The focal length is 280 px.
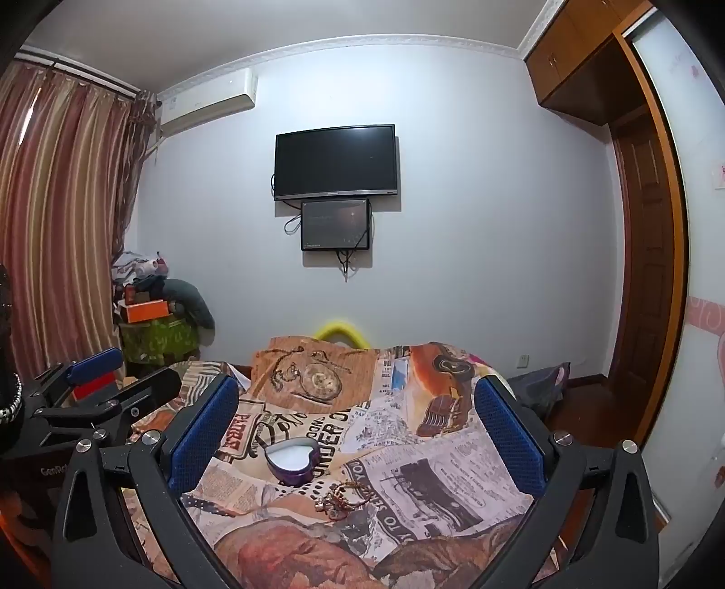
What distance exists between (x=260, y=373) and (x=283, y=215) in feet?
3.663

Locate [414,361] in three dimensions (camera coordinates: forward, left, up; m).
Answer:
(0.951, -0.215, -0.218)

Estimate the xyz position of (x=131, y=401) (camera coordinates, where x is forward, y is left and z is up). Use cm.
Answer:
(9.6, 10.7, -4.9)

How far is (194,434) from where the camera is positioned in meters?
0.075

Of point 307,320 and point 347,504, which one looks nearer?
point 347,504

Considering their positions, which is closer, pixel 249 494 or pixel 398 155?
pixel 249 494

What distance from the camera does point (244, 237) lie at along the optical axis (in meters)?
1.696

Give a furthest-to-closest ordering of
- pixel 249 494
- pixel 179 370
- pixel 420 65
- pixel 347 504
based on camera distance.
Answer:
pixel 420 65
pixel 179 370
pixel 249 494
pixel 347 504

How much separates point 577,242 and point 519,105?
102.0 cm

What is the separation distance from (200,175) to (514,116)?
2.237 m

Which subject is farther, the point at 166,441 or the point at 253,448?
the point at 253,448

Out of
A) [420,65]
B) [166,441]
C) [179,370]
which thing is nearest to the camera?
[166,441]

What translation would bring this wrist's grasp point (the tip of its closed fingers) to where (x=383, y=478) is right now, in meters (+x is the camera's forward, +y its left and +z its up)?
(0.248, -0.046, -0.247)

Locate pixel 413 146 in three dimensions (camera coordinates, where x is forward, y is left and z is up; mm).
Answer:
(1481, -363, 922)

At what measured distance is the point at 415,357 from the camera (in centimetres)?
97.3

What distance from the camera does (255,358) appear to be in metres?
0.861

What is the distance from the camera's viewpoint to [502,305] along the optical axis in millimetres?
1565

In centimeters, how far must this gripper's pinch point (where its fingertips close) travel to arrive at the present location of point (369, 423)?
49.8

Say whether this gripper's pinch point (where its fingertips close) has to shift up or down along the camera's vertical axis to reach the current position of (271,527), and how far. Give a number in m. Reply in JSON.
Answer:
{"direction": "down", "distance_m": 0.244}

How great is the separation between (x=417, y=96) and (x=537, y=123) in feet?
2.835

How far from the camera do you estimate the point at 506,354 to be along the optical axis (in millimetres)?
1611

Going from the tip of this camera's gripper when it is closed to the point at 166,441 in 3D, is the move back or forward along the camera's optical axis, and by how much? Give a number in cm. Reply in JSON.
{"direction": "back", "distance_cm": 6.3}

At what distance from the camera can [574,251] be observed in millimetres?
1435

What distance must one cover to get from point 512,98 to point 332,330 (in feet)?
6.645

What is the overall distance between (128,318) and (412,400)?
5.264 ft

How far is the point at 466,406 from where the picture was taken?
0.679 m

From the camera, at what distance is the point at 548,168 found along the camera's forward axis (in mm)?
1374
